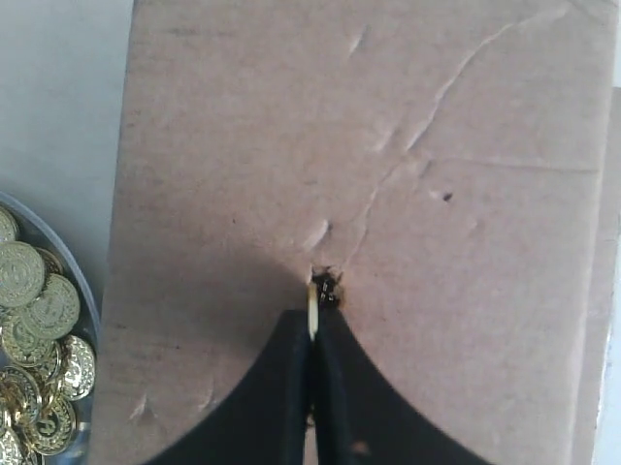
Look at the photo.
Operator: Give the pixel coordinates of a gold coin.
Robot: (312, 307)
